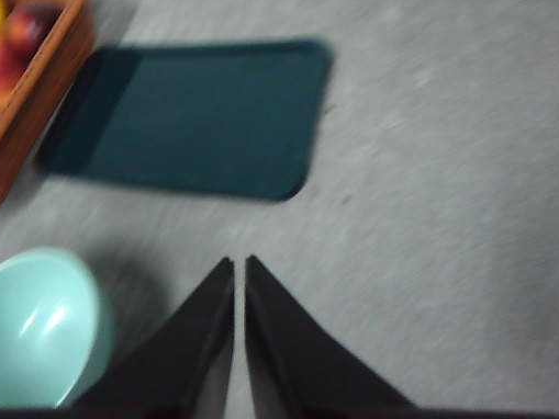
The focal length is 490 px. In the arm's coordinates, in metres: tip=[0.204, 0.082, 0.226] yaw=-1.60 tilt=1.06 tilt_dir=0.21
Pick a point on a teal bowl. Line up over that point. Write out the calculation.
Teal bowl: pixel (26, 342)
Going straight down, the gripper lands at: (380, 415)
Gap right in the image ≈ -0.247 m
Gap up in the image ≈ 0.059 m
Image right, in the arm's axes = (cos(yaw), sin(yaw)) = (cos(-1.60), sin(-1.60)) = (-0.029, -1.000)
Image up, in the arm's axes = (-sin(yaw), cos(yaw)) = (1.000, -0.029)
Move = gap right × image right + gap up × image up = -0.247 × (-0.029, -1.000) + 0.059 × (1.000, -0.029) = (0.066, 0.245) m
Target = tip + move = (0.204, 0.082) + (0.066, 0.245) = (0.270, 0.327) m
Distance to move = √(0.066² + 0.245²) = 0.254 m
Lined up before moving (within 0.02 m)? 0.254 ≥ 0.02, so no
